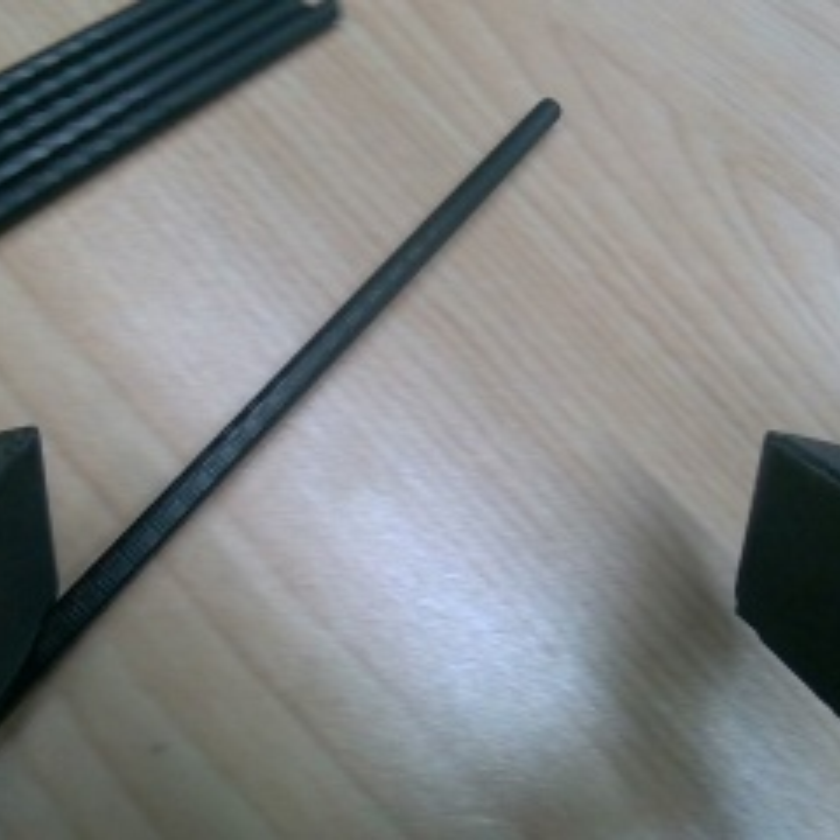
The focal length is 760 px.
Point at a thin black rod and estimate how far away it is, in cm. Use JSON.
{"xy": [120, 565], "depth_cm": 9.8}
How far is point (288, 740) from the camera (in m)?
0.092
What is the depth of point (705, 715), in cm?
9.6
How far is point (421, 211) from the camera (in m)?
0.122
